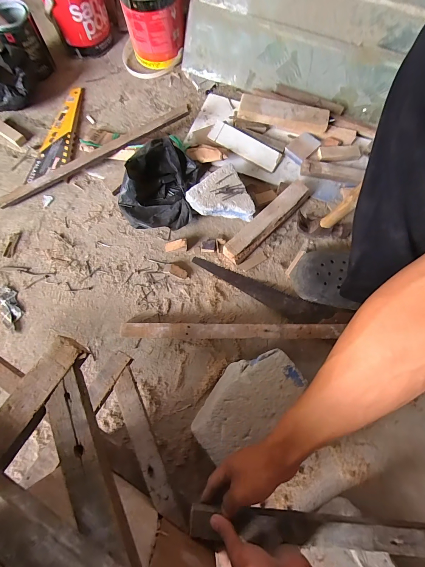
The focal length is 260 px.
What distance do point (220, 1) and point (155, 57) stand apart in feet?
0.66

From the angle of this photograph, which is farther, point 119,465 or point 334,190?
point 334,190

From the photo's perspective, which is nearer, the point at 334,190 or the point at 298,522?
the point at 298,522

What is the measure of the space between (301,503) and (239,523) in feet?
0.52

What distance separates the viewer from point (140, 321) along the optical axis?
0.54 metres

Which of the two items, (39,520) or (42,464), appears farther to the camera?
(42,464)

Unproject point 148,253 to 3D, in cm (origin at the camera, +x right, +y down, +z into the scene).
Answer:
(-14.3, -6.7, 58.4)

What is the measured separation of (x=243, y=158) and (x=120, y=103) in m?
0.37

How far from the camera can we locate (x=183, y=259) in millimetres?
584

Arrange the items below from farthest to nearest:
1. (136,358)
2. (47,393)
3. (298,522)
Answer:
1. (136,358)
2. (298,522)
3. (47,393)

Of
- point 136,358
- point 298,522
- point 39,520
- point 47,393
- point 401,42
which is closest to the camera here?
point 39,520

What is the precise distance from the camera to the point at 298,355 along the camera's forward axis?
523mm

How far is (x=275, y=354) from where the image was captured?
18.15 inches

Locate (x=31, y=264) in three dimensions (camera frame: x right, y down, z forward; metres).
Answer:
(-0.393, -0.042, 0.567)

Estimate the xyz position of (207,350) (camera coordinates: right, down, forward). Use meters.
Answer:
(-0.011, 0.134, 0.526)

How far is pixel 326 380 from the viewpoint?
0.882ft

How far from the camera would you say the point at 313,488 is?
0.46m

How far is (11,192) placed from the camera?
1.998 feet

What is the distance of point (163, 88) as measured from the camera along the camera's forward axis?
0.71 m

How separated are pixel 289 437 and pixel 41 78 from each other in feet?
3.17

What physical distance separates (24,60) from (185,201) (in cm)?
52.3

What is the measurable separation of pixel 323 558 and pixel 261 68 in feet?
3.19

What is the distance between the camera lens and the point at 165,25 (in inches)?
25.16
